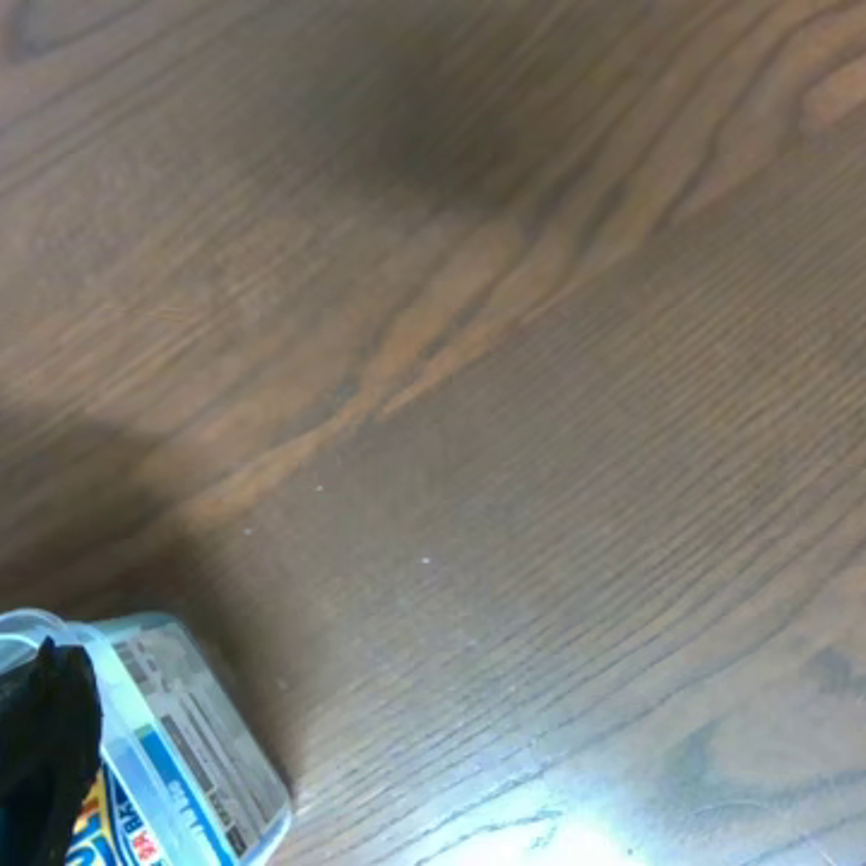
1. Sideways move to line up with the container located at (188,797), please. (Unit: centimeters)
Left: 10 cm.
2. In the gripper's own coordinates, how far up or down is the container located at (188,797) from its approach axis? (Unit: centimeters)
Down: 16 cm.
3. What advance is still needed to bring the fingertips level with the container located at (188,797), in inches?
~5 in.
